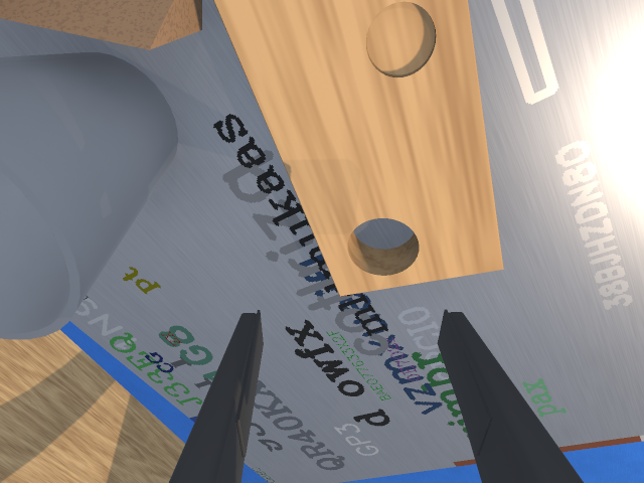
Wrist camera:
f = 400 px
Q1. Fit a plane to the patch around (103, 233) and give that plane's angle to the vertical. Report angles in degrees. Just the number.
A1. 8

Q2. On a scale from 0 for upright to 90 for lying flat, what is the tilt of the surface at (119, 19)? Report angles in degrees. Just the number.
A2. 33

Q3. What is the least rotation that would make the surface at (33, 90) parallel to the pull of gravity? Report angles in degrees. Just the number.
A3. 8

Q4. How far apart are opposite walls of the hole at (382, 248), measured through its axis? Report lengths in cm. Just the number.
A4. 3.2

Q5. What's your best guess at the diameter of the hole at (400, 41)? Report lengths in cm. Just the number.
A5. 2.3

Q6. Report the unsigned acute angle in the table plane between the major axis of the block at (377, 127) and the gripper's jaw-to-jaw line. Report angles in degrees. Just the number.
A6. 70

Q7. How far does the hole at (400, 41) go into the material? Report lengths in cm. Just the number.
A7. 0.4

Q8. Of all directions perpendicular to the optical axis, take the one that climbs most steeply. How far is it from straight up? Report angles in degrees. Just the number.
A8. 54

